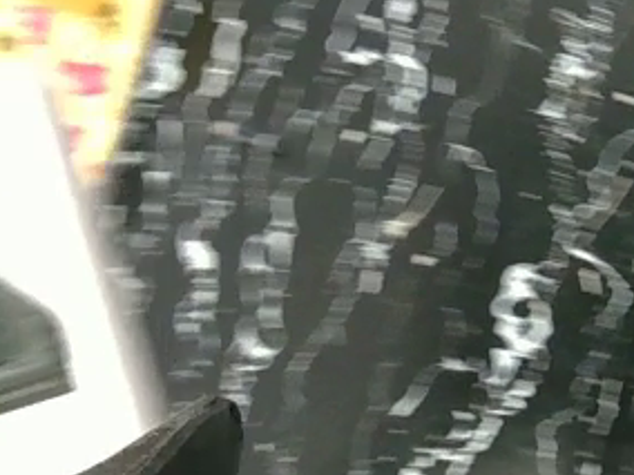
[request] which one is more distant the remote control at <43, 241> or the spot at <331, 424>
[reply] the spot at <331, 424>
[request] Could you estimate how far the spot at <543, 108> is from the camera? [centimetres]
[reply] 42.4 cm
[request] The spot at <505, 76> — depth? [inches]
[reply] 17.4 in
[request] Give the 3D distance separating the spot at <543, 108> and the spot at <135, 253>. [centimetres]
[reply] 27.7 cm
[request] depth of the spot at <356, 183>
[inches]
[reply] 19.0 in
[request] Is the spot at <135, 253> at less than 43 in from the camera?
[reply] yep
